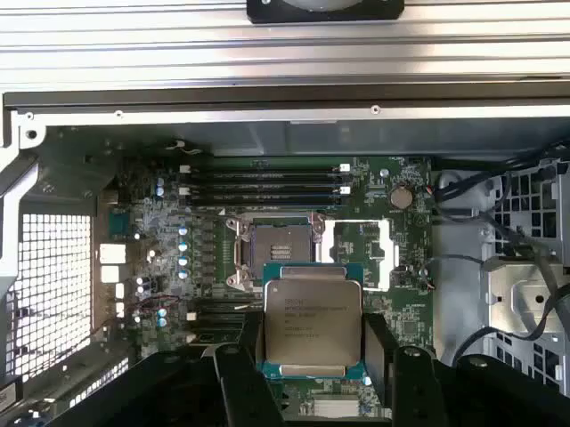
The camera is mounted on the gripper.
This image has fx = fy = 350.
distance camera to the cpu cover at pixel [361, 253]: 33.2cm
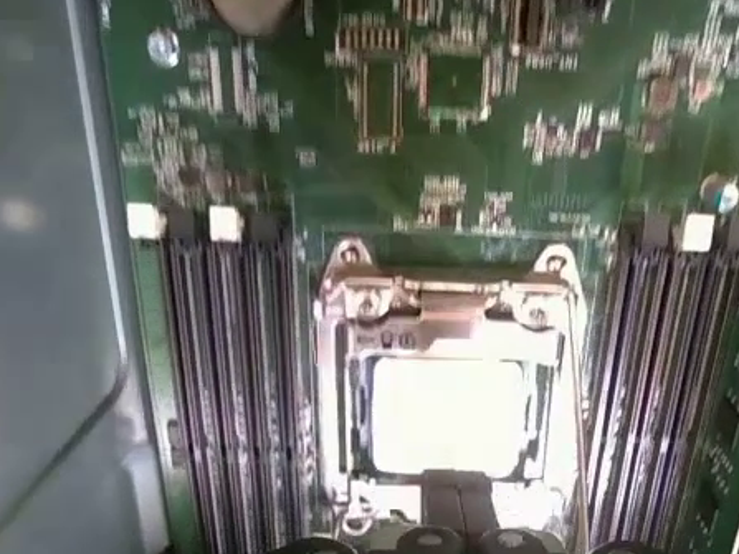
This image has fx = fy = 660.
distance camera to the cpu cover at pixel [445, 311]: 17.7cm
